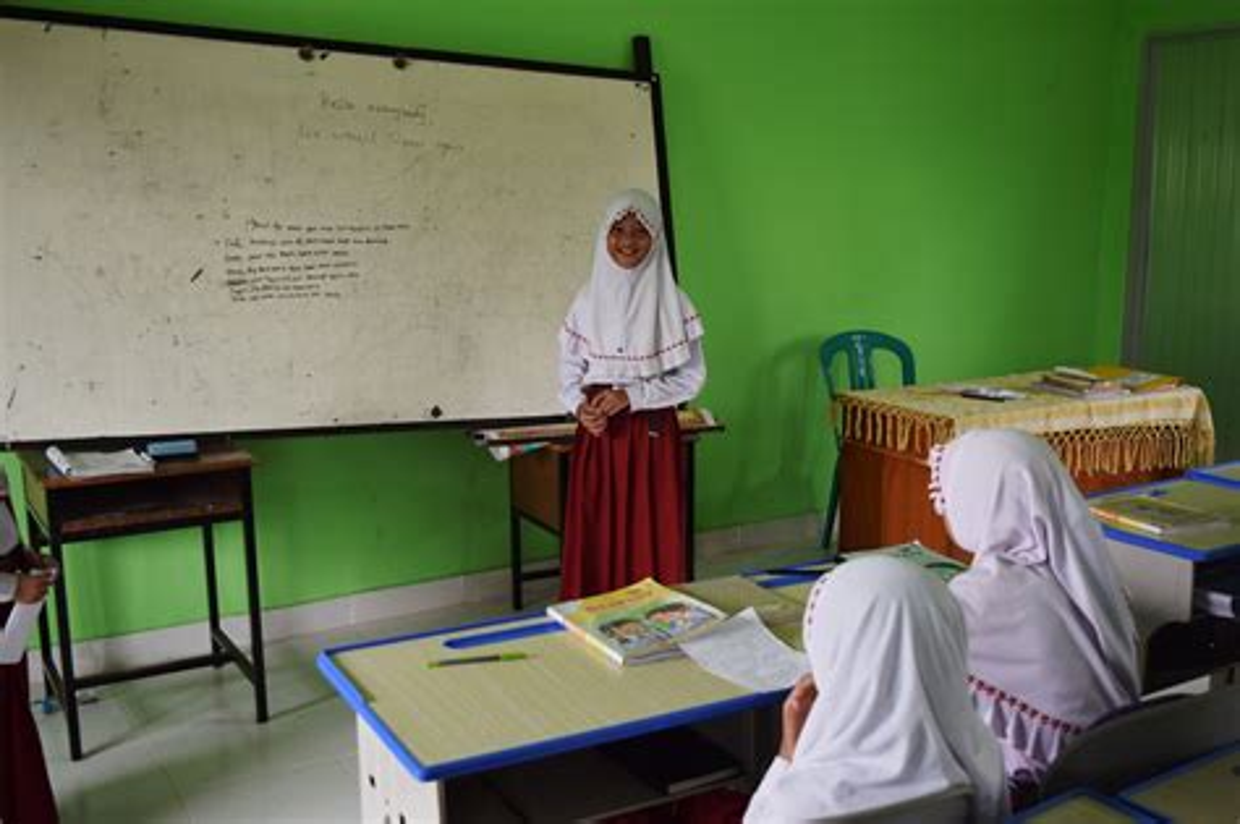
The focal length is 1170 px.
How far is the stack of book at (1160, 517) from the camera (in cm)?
284.6
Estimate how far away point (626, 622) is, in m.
2.117
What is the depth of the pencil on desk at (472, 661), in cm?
199.9
